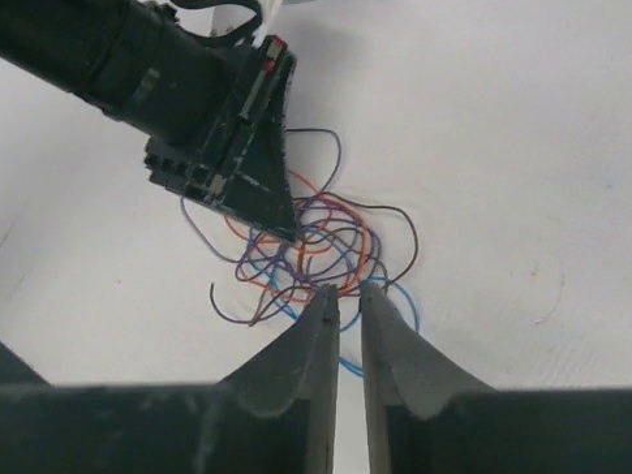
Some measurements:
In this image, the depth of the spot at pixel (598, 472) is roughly 3 centimeters.
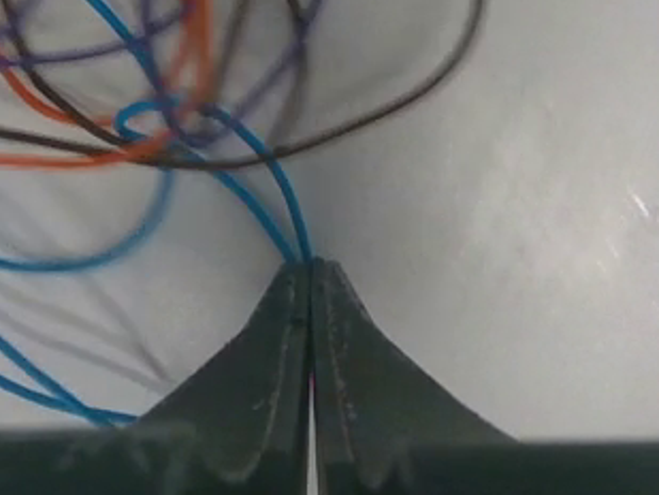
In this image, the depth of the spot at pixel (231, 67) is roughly 15 centimeters.
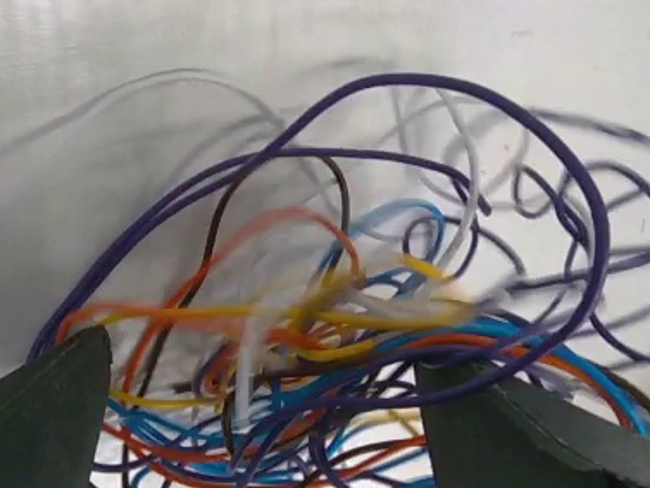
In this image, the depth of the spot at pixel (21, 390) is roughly 10 centimeters.
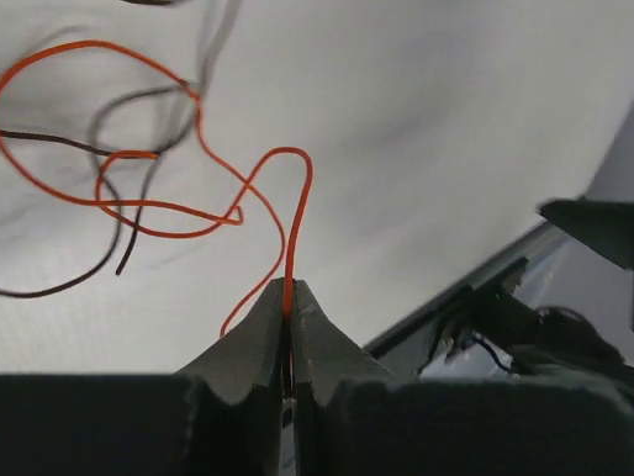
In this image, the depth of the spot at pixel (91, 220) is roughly 17 centimeters.
